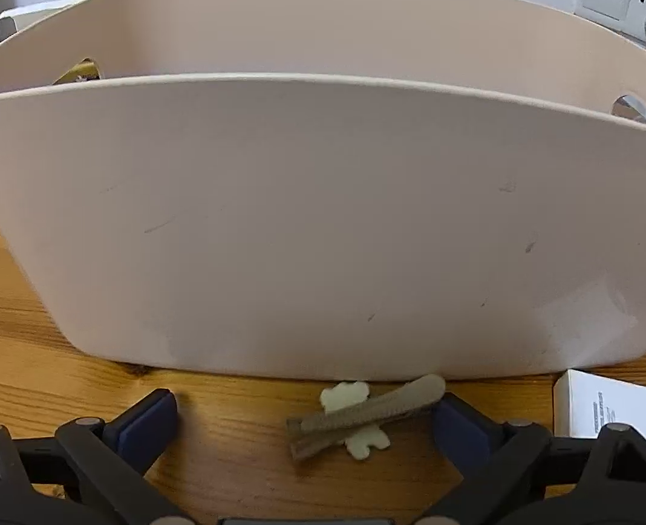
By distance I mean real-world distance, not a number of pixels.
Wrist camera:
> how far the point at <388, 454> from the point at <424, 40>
approx. 0.232 m
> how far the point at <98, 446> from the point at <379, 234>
approx. 0.077 m
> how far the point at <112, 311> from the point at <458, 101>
approx. 0.114 m
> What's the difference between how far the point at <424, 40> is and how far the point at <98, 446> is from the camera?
approx. 0.171 m
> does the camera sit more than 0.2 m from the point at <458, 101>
nope
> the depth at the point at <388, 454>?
approx. 0.146 m
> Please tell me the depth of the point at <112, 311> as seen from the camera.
approx. 0.130 m
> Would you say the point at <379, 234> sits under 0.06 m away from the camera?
nope
